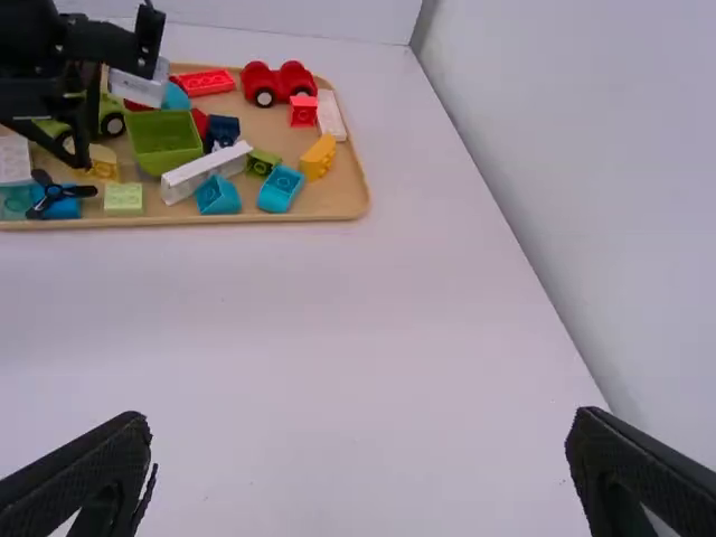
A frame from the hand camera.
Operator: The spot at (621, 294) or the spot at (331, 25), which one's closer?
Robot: The spot at (621, 294).
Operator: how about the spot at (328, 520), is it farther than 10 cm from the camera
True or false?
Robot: True.
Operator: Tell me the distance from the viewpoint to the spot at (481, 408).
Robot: 39.2 cm.
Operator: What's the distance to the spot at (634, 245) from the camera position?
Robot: 41.8 cm.
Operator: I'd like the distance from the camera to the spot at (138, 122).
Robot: 44.2 cm.
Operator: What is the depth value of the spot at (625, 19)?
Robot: 41.4 cm.
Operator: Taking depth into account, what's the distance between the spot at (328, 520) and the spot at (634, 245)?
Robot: 36.8 cm.
